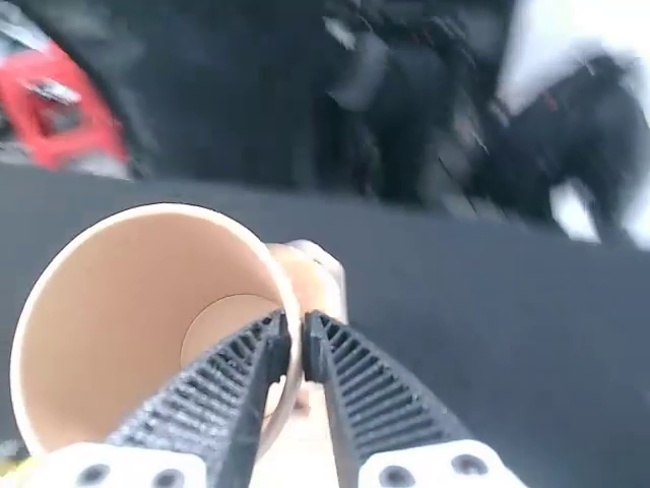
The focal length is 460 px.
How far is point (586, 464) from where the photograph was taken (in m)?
0.340

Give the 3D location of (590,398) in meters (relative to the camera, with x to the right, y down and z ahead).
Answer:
(0.216, 0.128, 0.368)

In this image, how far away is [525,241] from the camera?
460mm

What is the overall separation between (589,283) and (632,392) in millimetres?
101

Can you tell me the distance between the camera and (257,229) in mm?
501

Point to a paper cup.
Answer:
(133, 316)

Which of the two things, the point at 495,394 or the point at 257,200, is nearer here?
the point at 495,394

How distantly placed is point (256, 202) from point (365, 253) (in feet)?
0.464

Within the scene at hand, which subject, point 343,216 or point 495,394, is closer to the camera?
point 495,394

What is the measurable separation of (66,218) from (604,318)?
566mm

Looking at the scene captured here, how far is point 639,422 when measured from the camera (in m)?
0.353

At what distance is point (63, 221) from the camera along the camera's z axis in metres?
0.535

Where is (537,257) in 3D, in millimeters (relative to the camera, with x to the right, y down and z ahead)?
(211, 20, 447)

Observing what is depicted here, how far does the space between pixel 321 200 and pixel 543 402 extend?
0.288 meters

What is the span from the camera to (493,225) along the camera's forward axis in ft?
1.559

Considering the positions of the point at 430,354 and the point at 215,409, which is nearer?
the point at 215,409

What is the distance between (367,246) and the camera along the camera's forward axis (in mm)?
475

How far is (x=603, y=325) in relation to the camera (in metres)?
0.401
